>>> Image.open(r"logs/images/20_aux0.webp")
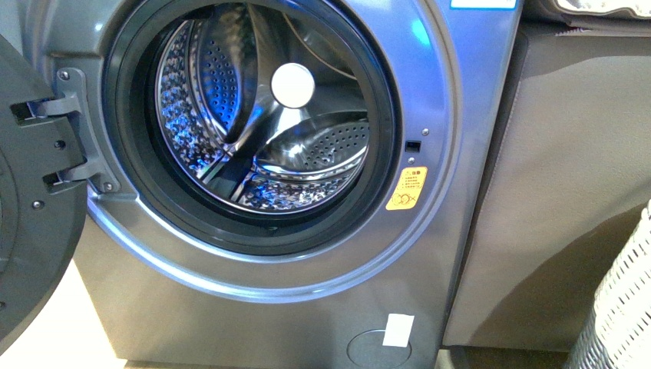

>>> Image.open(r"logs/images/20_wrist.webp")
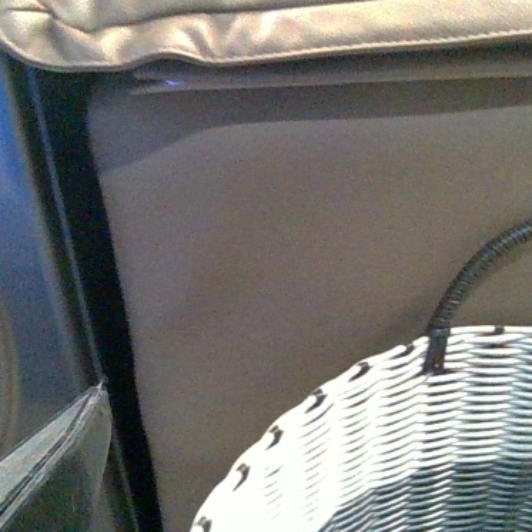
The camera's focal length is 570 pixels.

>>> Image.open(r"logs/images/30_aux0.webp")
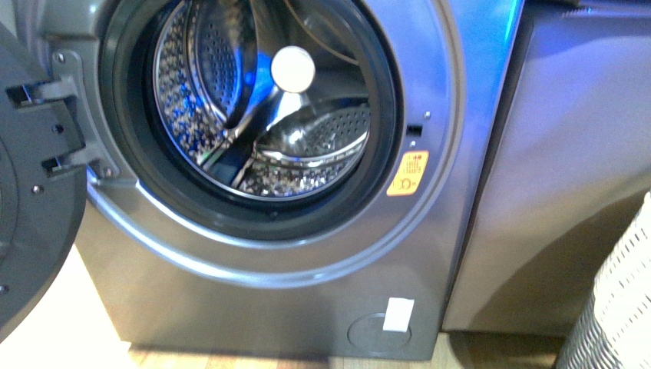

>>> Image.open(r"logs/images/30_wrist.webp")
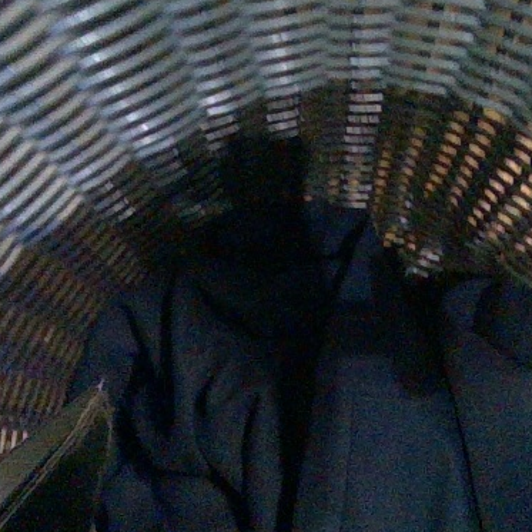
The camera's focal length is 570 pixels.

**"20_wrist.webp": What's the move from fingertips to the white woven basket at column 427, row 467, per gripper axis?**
For the tool tip to get to the white woven basket at column 427, row 467, move it 9.8cm to the right, 27.0cm down and 22.0cm forward.

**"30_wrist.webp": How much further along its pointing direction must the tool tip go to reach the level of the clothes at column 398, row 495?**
Along where the gripper points, the separation between its tips and the clothes at column 398, row 495 is 9.2cm.

